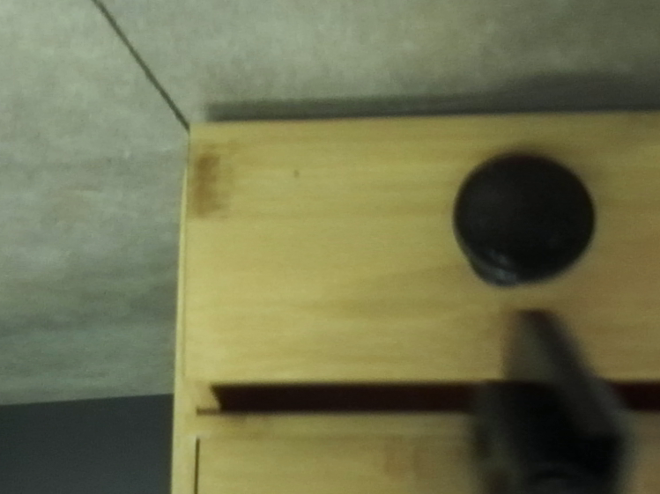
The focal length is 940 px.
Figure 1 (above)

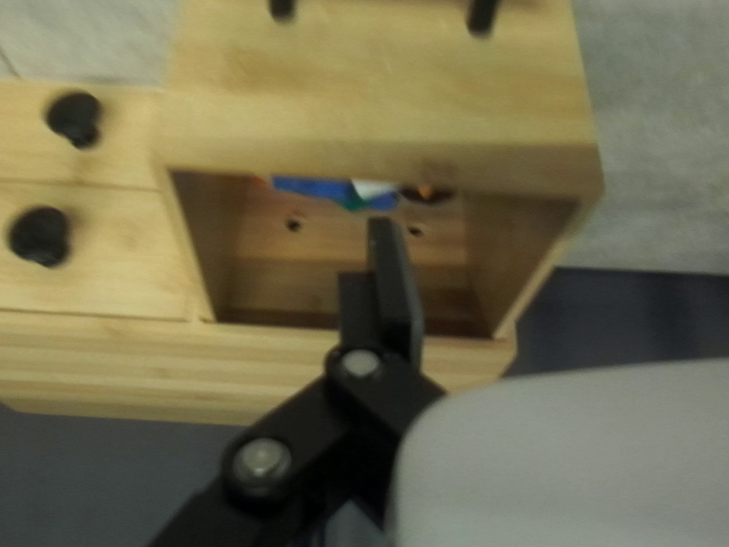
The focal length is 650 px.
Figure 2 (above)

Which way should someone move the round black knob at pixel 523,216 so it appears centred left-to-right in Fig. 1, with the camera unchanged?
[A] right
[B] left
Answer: B
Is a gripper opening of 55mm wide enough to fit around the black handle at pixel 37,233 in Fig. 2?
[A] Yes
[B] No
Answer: A
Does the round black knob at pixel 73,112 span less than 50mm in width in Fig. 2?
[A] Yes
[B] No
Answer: A
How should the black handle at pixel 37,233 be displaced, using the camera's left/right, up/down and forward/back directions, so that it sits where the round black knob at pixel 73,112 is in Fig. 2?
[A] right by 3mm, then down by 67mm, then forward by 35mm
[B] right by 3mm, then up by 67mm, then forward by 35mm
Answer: B
